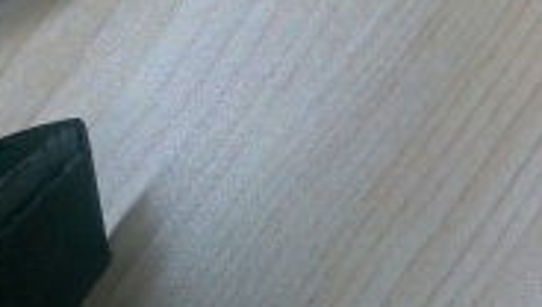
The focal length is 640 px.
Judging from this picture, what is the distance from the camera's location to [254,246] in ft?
0.378

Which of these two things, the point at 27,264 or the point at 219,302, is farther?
the point at 219,302

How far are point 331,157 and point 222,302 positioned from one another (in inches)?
1.25

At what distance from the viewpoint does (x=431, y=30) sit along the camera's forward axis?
0.396 feet

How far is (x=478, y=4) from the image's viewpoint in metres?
0.121

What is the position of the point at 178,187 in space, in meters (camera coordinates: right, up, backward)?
(-0.016, -0.006, -0.120)

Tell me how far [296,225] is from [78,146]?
4.2 cm

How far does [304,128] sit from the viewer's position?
0.118 metres

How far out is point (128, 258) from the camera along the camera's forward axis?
11.8cm

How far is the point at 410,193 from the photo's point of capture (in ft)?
0.370

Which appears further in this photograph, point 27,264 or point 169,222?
point 169,222

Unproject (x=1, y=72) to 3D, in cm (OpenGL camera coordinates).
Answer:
(-5.1, 1.6, -13.2)

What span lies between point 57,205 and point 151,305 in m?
0.039

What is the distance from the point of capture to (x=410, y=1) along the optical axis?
12.3cm

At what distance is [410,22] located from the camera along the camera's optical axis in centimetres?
12.2

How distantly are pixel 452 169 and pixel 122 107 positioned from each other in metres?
0.063

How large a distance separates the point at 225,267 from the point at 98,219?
0.097ft

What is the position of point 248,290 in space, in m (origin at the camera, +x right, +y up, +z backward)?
(-0.003, -0.024, -0.114)

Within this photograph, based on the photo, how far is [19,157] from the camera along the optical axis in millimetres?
80

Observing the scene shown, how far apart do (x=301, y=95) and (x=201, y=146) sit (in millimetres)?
21

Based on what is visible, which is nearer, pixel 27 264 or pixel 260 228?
pixel 27 264
